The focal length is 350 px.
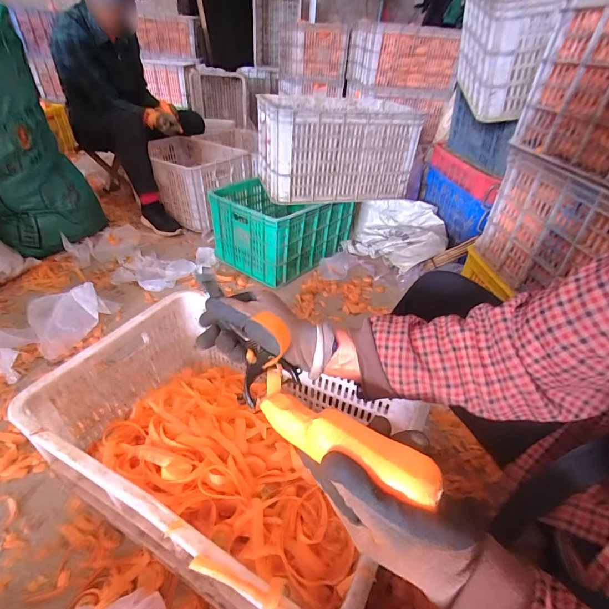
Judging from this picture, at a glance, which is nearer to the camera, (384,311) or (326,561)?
(326,561)

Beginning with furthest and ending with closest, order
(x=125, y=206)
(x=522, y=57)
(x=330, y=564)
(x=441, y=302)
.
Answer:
(x=125, y=206) → (x=522, y=57) → (x=441, y=302) → (x=330, y=564)

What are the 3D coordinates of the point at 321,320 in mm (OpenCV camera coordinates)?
(56, 53, 1112)

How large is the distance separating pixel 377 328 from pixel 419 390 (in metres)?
0.073

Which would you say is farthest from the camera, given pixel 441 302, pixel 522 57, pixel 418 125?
pixel 418 125

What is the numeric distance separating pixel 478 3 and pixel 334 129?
53.7 centimetres

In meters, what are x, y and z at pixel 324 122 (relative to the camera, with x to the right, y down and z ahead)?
(0.061, -0.544, 1.036)

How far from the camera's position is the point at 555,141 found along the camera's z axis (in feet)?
2.159

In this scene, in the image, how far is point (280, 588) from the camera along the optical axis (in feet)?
1.123

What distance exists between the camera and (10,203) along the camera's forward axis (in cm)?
113.8

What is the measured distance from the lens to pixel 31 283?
45.23 inches

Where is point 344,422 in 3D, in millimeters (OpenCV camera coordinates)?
(34, 100, 293)

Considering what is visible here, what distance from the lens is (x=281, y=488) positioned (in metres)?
0.515

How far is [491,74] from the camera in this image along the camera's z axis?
0.948m

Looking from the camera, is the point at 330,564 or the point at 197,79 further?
the point at 197,79

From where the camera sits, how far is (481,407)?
0.330 metres

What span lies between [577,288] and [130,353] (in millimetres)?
659

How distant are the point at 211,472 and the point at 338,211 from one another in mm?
1039

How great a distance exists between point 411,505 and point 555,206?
67.0 centimetres

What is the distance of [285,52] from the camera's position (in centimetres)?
205.2

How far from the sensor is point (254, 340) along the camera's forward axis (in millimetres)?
372

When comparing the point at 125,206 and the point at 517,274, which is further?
the point at 125,206

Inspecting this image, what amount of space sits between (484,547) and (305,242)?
3.495 ft
